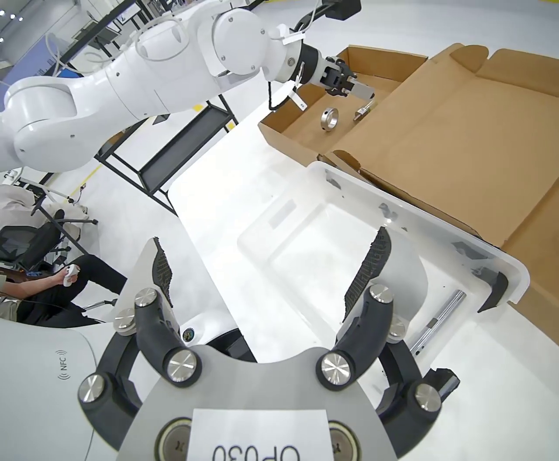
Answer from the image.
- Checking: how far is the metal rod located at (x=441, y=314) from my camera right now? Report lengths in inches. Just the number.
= 10.6
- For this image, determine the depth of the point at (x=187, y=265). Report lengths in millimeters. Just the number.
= 1377
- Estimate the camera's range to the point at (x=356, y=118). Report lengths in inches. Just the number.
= 19.0
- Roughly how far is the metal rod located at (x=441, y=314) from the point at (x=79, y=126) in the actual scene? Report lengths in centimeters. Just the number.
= 55.2
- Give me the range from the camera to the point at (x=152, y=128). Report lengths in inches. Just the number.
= 98.5
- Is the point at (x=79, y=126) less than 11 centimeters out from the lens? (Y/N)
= N
